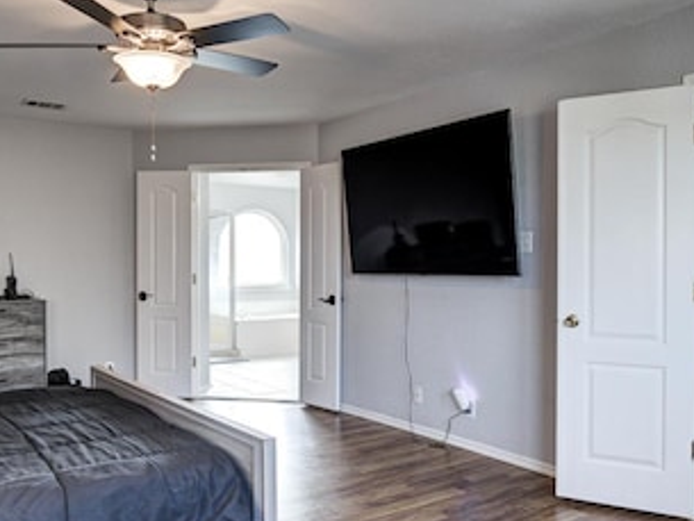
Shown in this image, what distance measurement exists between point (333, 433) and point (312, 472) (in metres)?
0.90

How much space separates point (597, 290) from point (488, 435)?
134 centimetres

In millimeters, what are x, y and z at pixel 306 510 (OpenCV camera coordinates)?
(-201, 1243, 3365)

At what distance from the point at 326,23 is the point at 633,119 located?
5.17ft

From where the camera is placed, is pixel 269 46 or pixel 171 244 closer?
pixel 269 46

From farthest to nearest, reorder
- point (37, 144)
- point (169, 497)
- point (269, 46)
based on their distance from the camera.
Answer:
point (37, 144) → point (269, 46) → point (169, 497)

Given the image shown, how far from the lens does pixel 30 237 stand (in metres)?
5.66

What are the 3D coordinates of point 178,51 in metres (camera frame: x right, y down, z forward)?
(-0.66, -0.82, 2.69)

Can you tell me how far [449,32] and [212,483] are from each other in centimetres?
252

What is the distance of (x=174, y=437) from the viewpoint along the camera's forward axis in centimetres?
257

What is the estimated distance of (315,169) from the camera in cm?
571

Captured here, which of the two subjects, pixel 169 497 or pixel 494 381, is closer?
pixel 169 497

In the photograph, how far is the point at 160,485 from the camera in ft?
7.13

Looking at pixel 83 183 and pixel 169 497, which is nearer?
pixel 169 497

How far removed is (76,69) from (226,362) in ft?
16.0

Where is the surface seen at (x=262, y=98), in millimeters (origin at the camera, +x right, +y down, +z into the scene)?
(-601, -1160, 4899)

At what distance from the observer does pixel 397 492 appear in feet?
11.8

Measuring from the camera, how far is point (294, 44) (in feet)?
12.1

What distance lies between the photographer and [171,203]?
6015 millimetres

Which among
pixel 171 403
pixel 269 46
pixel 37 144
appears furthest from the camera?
pixel 37 144

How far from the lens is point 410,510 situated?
3346 mm

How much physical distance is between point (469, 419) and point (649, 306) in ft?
5.12

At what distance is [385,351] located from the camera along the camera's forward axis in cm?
513
